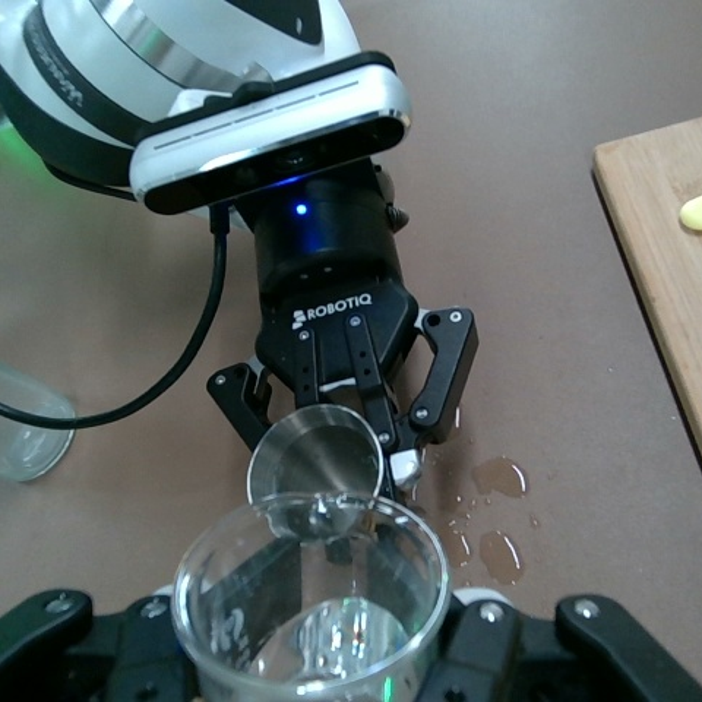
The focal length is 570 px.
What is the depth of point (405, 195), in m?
0.434
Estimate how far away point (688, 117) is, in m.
0.387
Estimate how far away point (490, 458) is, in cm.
32.1
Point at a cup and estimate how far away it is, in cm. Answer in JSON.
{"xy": [312, 598], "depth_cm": 14.7}
